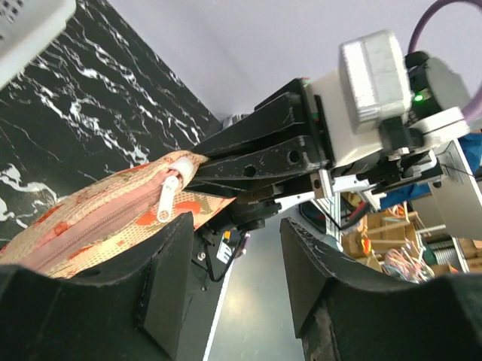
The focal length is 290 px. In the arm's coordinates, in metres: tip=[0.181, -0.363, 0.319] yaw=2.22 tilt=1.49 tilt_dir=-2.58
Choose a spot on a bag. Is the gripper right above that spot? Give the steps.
Bag: pixel (101, 221)
Going straight down, the gripper lands at: (35, 303)
Offset right in the picture ≈ -0.051 m (measured parallel to the ground, though from here the point appears right of the landing spot)
Offset up in the picture ≈ -0.006 m (measured parallel to the ground, though from here the point appears above the landing spot)
Picture right, in the arm's axes = (cos(yaw), sin(yaw)) = (cos(2.22), sin(2.22)) = (-0.605, 0.797)
Picture up, in the arm's axes = (-sin(yaw), cos(yaw)) = (-0.797, -0.605)
Move = offset right × picture right + offset up × picture up = -0.051 × (-0.605, 0.797) + (-0.006) × (-0.797, -0.605) = (0.036, -0.037) m
Goal = tip + move = (0.181, -0.363) + (0.036, -0.037) = (0.217, -0.400) m
Length of the move = √(0.036² + (-0.037)²) = 0.052 m
Lined up (within 0.02 m)? 0.052 ≥ 0.02, so no
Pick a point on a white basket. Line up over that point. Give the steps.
White basket: pixel (42, 26)
Going straight down, the gripper lands at: (35, 303)
Offset right in the picture ≈ -0.123 m (measured parallel to the ground, though from here the point appears right of the landing spot)
Offset up in the picture ≈ 0.260 m
Picture right, in the arm's axes = (cos(yaw), sin(yaw)) = (cos(2.22), sin(2.22)) = (-0.605, 0.797)
Picture up, in the arm's axes = (-sin(yaw), cos(yaw)) = (-0.797, -0.605)
Move = offset right × picture right + offset up × picture up = -0.123 × (-0.605, 0.797) + 0.260 × (-0.797, -0.605) = (-0.133, -0.255) m
Goal = tip + move = (0.181, -0.363) + (-0.133, -0.255) = (0.048, -0.618) m
Length of the move = √((-0.133)² + (-0.255)²) = 0.288 m
Lined up before the move (within 0.02 m)? 0.288 ≥ 0.02, so no
